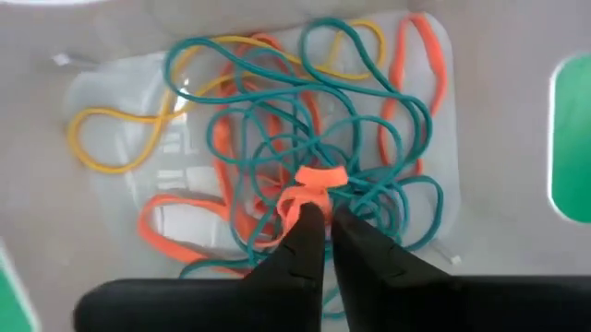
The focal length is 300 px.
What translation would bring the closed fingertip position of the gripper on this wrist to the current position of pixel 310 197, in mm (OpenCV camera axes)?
(-5, -9, 0)

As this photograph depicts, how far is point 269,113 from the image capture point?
0.439ft

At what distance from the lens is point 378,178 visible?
14.9 centimetres

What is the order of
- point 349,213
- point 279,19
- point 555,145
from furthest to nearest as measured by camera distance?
point 555,145 > point 279,19 > point 349,213

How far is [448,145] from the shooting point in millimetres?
158

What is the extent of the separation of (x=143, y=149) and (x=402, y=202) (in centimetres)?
12.8

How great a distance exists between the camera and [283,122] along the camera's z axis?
0.14 m

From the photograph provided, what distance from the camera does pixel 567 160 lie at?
0.17 m

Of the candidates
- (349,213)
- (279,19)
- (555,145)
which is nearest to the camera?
(349,213)

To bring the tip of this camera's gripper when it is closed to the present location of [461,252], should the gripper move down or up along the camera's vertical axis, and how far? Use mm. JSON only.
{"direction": "down", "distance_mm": 30}

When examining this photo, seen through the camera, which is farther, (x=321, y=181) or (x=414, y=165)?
(x=414, y=165)

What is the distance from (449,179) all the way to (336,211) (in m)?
0.10

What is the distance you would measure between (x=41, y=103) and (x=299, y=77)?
10.7cm

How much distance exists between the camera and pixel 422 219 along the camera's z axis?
0.17m

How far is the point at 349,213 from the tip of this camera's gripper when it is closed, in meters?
0.02

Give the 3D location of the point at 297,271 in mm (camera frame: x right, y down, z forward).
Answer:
(0, 21, 60)

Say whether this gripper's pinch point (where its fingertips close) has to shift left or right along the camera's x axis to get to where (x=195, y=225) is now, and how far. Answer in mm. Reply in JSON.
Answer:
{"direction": "left", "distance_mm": 60}

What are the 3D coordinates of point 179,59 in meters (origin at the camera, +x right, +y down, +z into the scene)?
(-0.050, -0.047, 0.127)

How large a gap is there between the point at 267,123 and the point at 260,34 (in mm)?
37

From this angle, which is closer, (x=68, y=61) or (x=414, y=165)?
(x=68, y=61)

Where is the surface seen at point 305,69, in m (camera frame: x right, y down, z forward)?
(0.003, -0.044, 0.133)

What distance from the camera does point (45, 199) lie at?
0.12m

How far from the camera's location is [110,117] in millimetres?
129

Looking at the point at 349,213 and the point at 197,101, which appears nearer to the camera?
the point at 349,213

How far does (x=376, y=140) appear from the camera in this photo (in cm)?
15.0

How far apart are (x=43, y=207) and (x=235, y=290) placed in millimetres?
127
